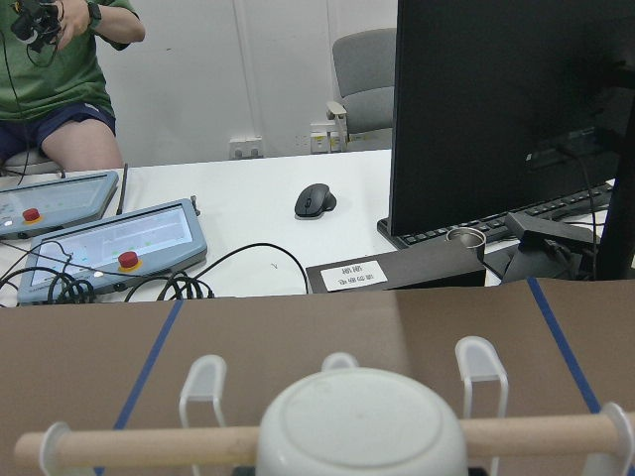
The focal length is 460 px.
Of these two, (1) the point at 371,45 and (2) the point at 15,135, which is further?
(1) the point at 371,45

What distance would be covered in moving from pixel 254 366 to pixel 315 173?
68.4cm

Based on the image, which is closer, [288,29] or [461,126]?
[461,126]

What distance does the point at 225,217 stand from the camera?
923mm

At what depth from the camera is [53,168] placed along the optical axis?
142.5cm

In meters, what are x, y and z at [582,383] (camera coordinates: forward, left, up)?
(0.391, -0.225, -0.125)

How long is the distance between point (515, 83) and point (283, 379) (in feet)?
1.269

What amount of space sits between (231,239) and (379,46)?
1.494 meters

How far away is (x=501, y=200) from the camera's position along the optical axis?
0.576 m

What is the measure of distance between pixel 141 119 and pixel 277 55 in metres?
0.792

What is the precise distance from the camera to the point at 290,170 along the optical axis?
109.5cm

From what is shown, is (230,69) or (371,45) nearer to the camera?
(371,45)

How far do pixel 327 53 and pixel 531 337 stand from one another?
6.604ft

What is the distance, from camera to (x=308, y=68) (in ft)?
7.325

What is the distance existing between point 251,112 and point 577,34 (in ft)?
6.606

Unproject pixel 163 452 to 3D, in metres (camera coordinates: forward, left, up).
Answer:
(0.172, 0.058, -0.081)

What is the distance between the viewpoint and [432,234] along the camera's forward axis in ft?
2.512

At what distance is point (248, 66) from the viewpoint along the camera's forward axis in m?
2.234

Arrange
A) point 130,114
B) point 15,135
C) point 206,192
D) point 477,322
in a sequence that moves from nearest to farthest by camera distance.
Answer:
point 477,322 < point 206,192 < point 15,135 < point 130,114

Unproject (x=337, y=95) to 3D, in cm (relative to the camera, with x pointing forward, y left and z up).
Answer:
(229.5, -9.6, 70.5)

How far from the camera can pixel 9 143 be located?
1.436 metres

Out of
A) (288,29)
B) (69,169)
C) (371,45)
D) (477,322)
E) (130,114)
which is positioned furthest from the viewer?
(130,114)

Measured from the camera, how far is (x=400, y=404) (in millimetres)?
152
